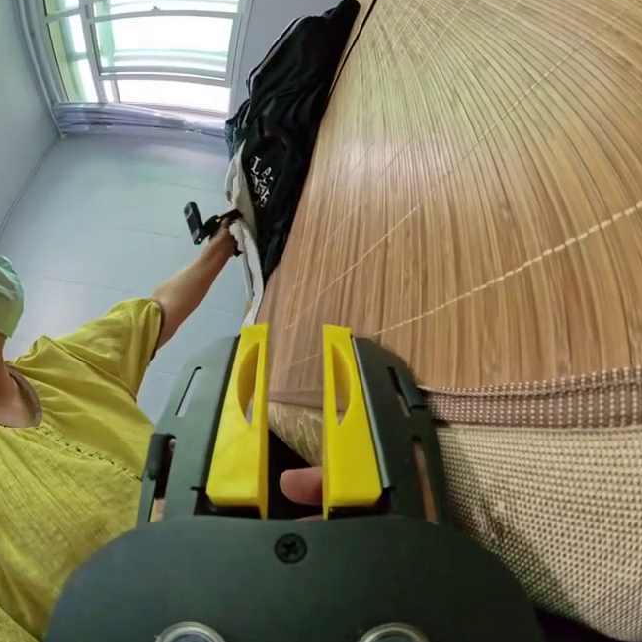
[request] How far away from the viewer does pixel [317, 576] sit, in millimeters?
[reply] 38 millimeters
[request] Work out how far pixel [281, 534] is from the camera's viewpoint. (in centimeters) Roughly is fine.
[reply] 4 centimeters
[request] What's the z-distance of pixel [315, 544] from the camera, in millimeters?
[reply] 43 millimeters
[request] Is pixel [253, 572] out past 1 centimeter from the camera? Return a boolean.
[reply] True
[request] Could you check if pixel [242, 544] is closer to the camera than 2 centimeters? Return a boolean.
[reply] False
